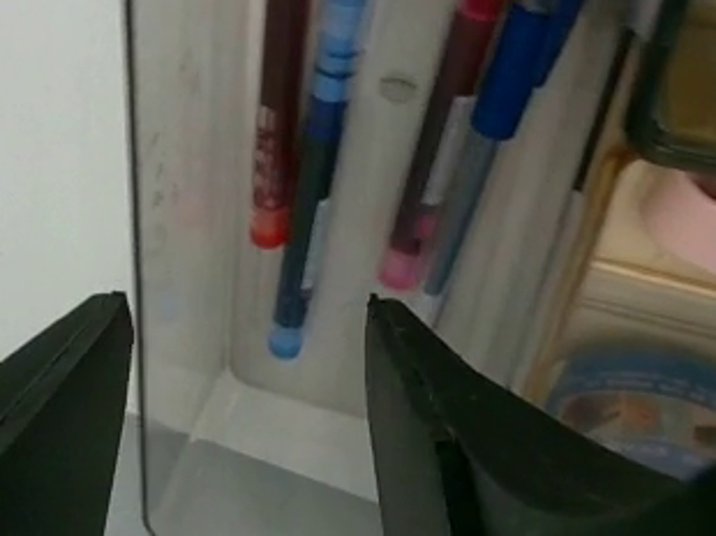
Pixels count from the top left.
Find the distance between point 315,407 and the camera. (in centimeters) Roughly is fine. I'd say 28 cm.
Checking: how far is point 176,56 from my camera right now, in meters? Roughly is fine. That's 0.21 m.
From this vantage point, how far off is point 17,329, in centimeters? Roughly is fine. It's about 29 cm away.
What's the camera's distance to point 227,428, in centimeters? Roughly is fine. The depth is 30 cm.
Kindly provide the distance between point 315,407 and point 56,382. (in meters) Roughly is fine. Roughly 0.18 m in a straight line.
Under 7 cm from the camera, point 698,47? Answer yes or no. No.
